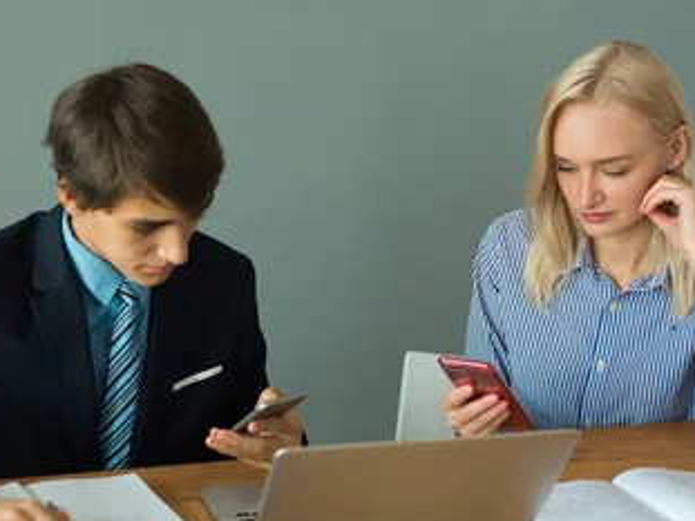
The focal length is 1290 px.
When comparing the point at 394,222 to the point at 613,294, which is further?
the point at 394,222

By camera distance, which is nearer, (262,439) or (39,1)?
(262,439)

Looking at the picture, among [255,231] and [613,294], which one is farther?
[255,231]

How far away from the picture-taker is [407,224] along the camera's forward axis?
126 inches

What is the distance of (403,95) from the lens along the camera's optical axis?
3.14 metres

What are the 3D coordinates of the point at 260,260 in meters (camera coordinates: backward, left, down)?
(-3.10, 0.21, 0.00)

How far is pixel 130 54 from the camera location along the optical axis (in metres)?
2.90

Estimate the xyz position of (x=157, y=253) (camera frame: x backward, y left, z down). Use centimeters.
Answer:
(-190, 28, -1)

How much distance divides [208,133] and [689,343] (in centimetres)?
98

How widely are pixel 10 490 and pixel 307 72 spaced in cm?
156

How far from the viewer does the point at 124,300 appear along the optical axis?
2.02 meters

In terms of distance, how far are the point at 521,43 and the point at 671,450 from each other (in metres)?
1.41

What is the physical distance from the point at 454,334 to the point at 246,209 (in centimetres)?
65

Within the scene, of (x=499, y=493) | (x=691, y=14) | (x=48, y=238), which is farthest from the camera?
(x=691, y=14)

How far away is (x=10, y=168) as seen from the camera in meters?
2.87

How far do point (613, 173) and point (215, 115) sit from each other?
108 cm

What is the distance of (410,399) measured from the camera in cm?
245

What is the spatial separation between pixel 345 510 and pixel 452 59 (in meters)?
1.82

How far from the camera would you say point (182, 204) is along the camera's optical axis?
1834 mm

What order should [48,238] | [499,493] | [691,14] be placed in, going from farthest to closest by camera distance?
[691,14] > [48,238] > [499,493]

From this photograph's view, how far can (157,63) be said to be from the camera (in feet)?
9.59

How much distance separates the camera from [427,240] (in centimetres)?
323

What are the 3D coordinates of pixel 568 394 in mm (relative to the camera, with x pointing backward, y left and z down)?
(-2403, -411, 249)
